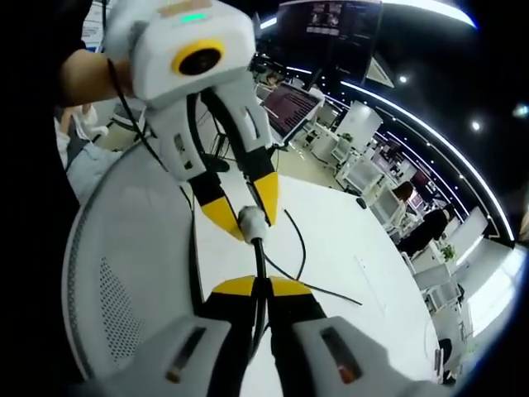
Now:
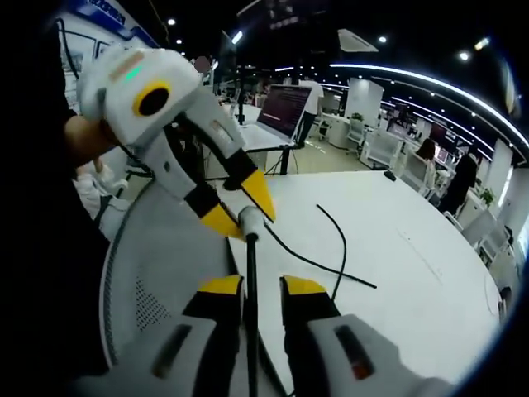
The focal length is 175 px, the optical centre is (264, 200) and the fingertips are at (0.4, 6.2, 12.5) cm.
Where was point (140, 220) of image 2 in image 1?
[117, 184]
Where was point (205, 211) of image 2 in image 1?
[208, 200]
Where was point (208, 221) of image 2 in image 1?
[209, 211]
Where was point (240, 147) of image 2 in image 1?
[263, 144]
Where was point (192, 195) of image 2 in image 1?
[197, 179]
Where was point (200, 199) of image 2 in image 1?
[206, 187]
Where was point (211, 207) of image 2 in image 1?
[216, 197]
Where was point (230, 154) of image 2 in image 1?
[251, 148]
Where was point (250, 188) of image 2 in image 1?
[262, 189]
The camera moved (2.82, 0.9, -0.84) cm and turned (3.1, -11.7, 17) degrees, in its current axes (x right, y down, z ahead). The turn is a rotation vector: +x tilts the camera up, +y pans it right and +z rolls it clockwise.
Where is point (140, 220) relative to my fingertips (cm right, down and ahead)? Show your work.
Same point in image 1: (117, 184)
Lens distortion: too large to triangulate
Depth by eye ≈ 17.0 cm
Right of the camera ≈ -14.8 cm
Down from the camera ≈ 2.4 cm
From the fingertips = (right, down, depth) − fingertips = (-14.8, 2.4, 17.0) − (0.4, 6.2, 12.5) = (-15.2, -3.8, 4.5) cm
Between the fingers? no
